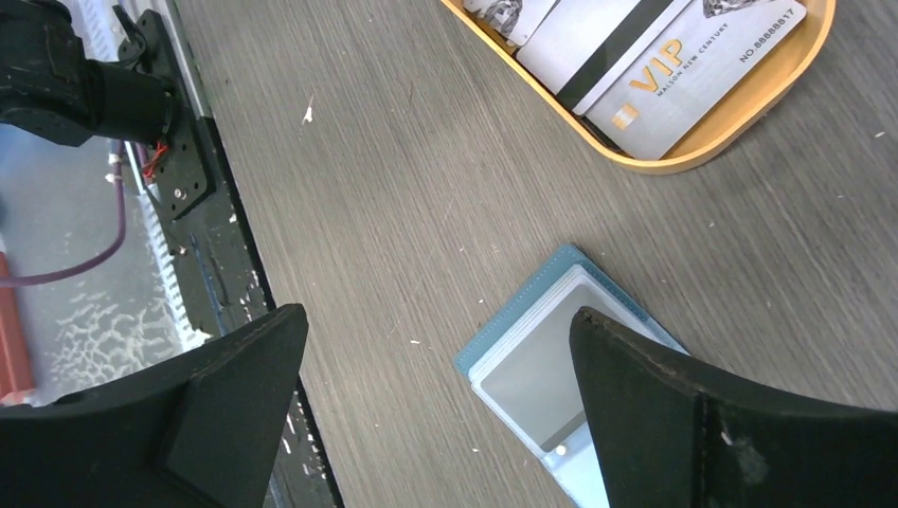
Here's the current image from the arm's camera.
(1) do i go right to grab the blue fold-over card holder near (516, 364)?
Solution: Yes.
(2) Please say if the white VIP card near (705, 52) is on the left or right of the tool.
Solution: right
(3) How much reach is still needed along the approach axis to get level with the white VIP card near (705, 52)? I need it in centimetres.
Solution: 11.8
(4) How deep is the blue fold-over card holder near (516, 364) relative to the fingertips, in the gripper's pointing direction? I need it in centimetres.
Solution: 3.8
